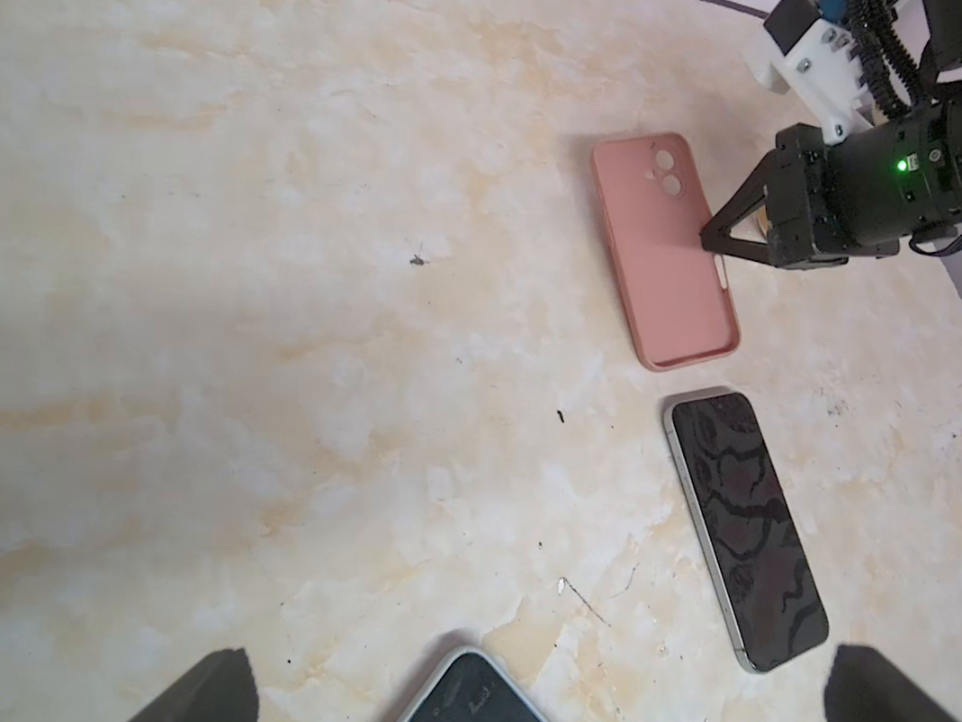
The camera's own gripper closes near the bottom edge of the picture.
From the viewpoint of this photo, the pink phone case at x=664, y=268 is 41.6 centimetres away.
Depth-wise, along the approach, the bare black phone lies in front of the fingers by 21.6 centimetres.
For the fingers to line up with the pink phone case, the hand should shift 9.0 centimetres right.
